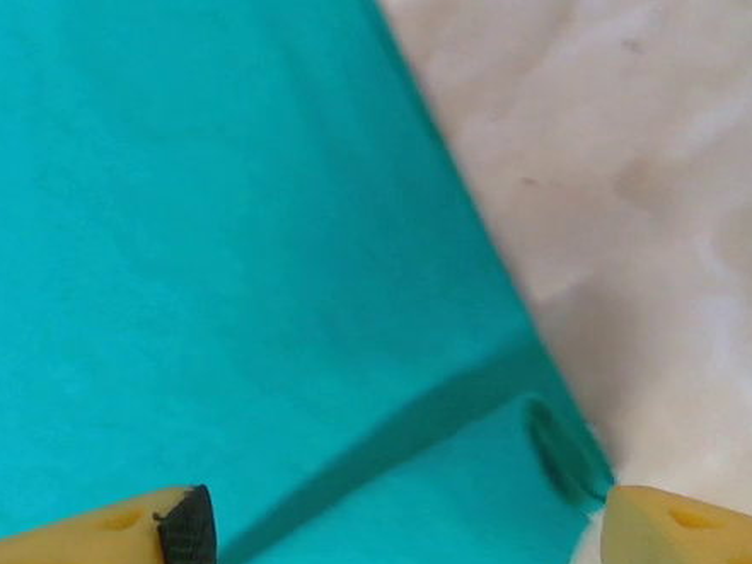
the teal cloth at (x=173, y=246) fingertip range - 5 inches
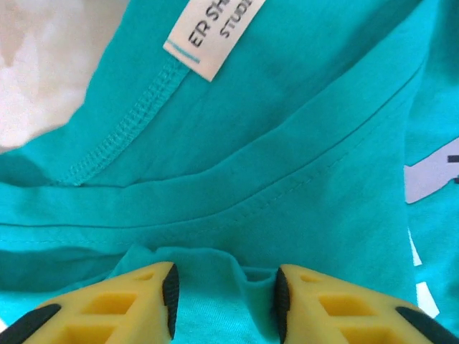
the small white label fingertip range - 3 inches
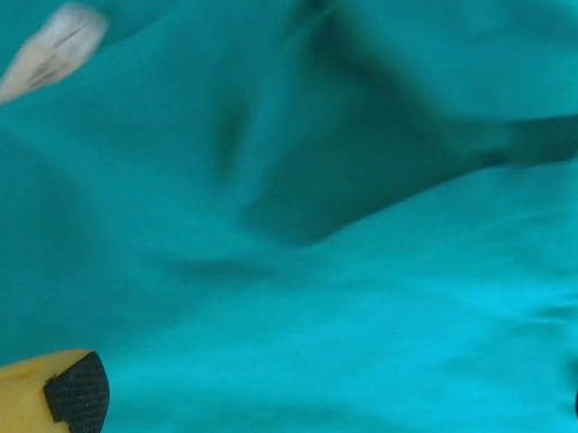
the beige label fingertip range - 4 inches
